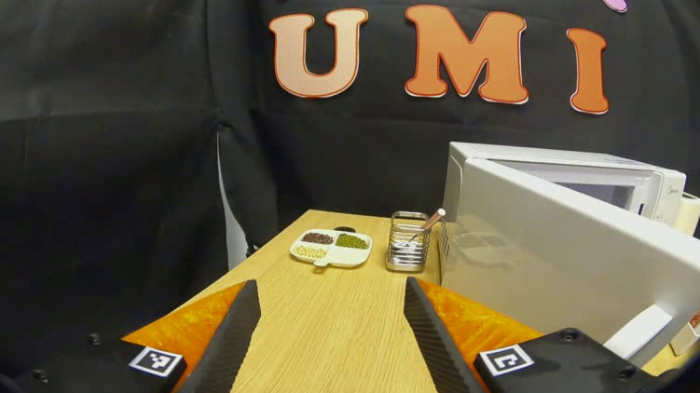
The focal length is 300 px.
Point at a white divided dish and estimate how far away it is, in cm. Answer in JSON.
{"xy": [347, 257], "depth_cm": 54.0}
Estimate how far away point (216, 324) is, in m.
0.10
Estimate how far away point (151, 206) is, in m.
0.72
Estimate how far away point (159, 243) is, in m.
0.73
